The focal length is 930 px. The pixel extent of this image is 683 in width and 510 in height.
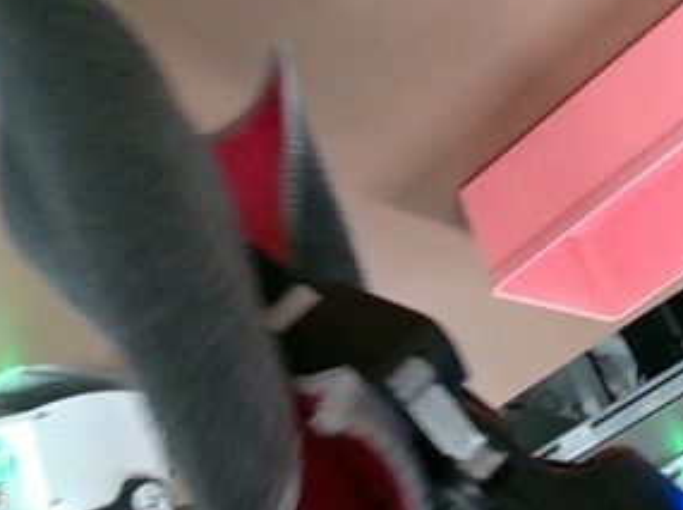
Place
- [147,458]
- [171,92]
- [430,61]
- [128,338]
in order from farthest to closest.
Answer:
[147,458] > [430,61] > [171,92] > [128,338]

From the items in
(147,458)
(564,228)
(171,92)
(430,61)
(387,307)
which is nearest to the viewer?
(387,307)

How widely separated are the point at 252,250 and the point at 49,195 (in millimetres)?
61

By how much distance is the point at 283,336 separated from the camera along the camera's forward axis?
276 millimetres

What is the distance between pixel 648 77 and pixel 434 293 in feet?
1.184

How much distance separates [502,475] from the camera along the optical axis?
0.869 feet

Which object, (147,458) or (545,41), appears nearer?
(545,41)

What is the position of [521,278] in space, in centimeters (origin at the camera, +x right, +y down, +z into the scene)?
(16.1, 2.1, 82.9)

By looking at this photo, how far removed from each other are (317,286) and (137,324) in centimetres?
6.0

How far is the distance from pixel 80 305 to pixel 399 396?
0.298 feet

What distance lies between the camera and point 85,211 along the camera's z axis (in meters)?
0.268

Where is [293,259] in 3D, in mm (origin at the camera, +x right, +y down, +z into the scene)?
(-15, 2, 315)

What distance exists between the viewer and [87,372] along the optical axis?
874 mm

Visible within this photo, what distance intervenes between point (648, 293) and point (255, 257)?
2.466ft

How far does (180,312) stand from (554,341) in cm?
109.6

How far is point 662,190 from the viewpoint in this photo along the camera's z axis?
0.952m

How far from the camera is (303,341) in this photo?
0.899 ft

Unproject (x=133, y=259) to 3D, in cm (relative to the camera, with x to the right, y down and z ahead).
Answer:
(-5.4, 0.2, 26.0)

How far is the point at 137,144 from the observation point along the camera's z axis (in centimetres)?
27.9

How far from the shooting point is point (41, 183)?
0.288 m

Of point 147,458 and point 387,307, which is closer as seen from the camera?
point 387,307

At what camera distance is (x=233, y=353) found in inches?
9.89

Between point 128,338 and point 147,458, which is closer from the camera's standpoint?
point 128,338
